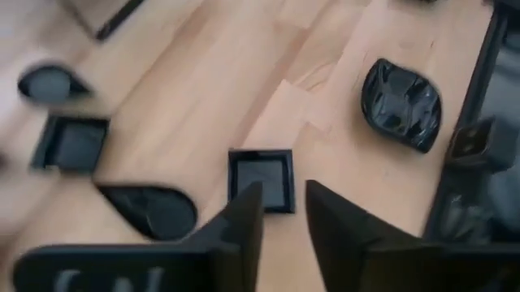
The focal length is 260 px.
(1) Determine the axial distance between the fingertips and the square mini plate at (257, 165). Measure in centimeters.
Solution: 14.0 cm
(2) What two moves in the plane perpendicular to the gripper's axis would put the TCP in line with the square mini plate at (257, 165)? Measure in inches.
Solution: 0.6 in to the left; 1.9 in down
